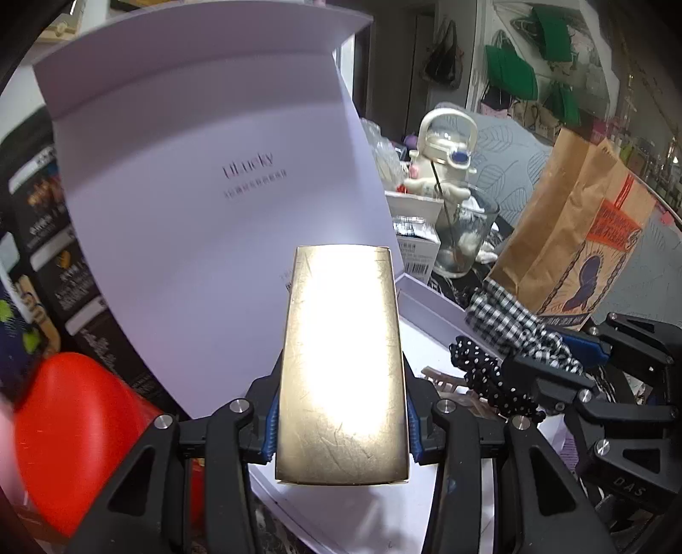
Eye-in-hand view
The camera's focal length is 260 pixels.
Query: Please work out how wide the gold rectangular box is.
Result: 4.3 centimetres
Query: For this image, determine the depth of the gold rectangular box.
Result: 7.7 centimetres
